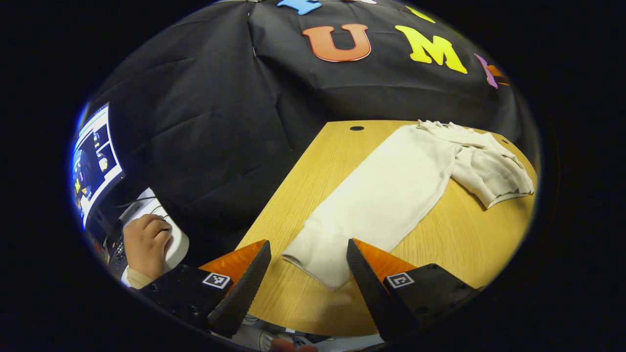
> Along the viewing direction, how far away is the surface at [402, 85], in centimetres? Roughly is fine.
Around 50 centimetres.
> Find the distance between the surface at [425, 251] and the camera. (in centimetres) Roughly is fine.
Around 13 centimetres.
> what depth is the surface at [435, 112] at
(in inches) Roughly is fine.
Around 20 inches.
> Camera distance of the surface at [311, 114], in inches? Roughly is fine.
Around 29 inches.
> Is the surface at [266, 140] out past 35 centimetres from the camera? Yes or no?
Yes.
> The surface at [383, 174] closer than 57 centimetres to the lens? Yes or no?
Yes.
